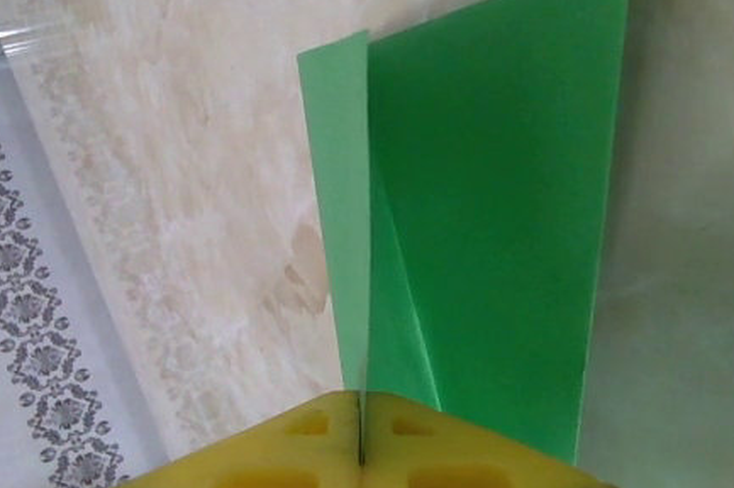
<question>On the wrist camera, does the arm need to shift up or down to be pointed dead at the green paper @ (460, 133)?</question>
<answer>up</answer>
<question>How far should I advance the hand so its fingertips are level with the green paper @ (460, 133)? A rough figure will do.</question>
<answer>approximately 4 cm</answer>
